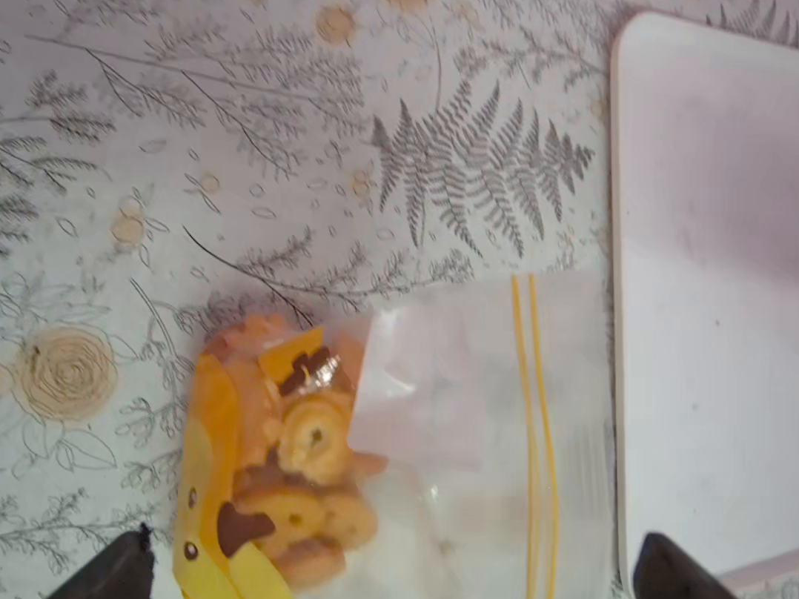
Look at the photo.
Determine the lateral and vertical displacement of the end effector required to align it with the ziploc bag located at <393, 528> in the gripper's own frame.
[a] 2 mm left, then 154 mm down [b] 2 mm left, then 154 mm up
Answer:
[a] 2 mm left, then 154 mm down
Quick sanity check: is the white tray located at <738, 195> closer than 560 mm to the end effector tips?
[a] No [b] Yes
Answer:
[b] Yes
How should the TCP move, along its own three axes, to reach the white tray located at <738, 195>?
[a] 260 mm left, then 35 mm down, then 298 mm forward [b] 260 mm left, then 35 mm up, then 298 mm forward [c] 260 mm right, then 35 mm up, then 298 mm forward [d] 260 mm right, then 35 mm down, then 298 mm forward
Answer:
[d] 260 mm right, then 35 mm down, then 298 mm forward
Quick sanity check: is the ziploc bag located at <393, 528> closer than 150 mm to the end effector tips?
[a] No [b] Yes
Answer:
[a] No
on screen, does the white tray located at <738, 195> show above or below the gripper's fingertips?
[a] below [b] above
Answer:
[b] above
